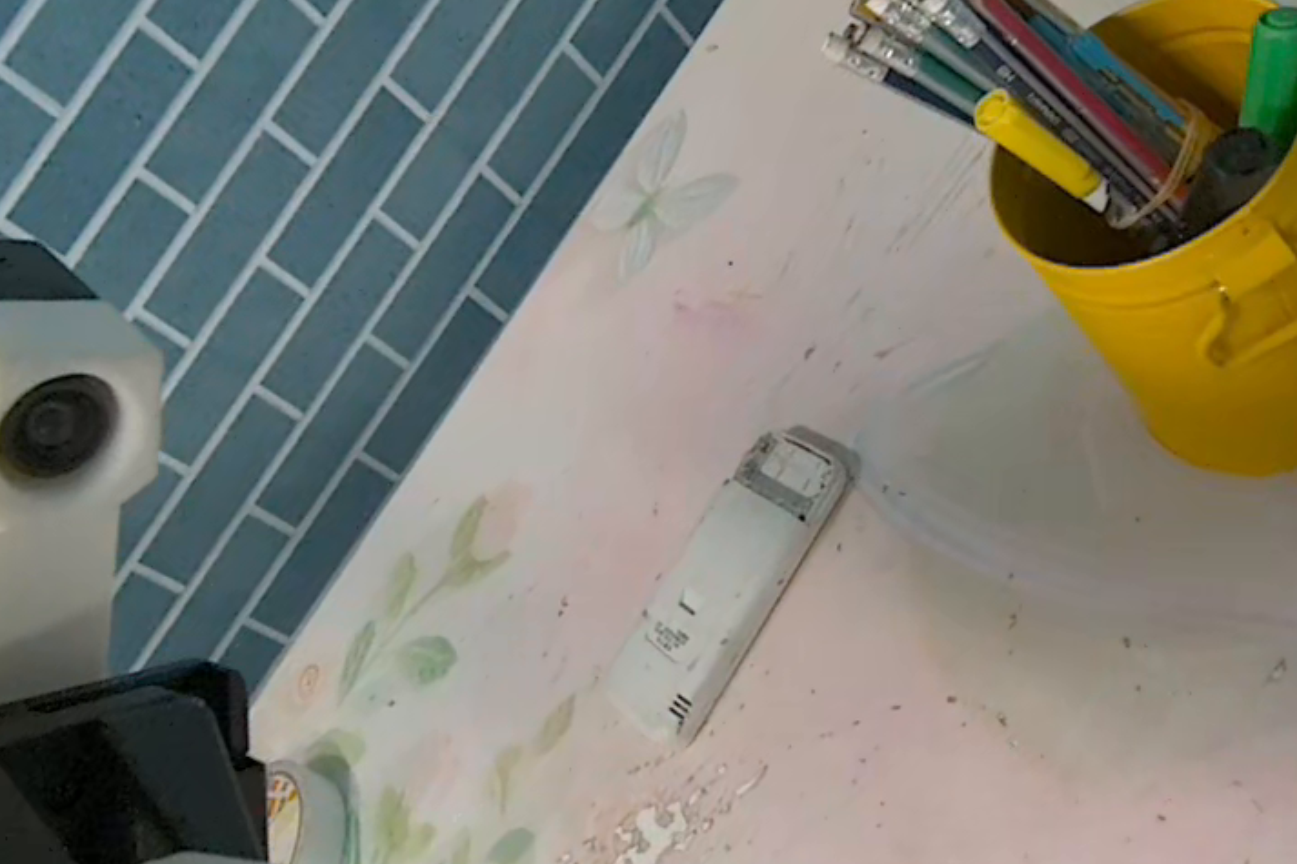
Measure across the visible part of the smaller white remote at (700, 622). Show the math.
True size ≈ 14.0 cm
Edge pixels: (638, 725), (816, 435)
Size in the image = √((816 − 638)² + (725 − 435)²) = 340 px
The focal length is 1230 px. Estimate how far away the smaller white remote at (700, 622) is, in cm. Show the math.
Distance = focal length × true size ÷ size in the image = 1230 × 14.0 ÷ 340 = 50.6 cm
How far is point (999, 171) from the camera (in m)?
0.385
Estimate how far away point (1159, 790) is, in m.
0.382
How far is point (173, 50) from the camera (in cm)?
67.9
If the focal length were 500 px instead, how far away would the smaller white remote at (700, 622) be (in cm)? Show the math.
Distance = focal length × true size ÷ size in the image = 500 × 14.0 ÷ 340 = 20.6 cm
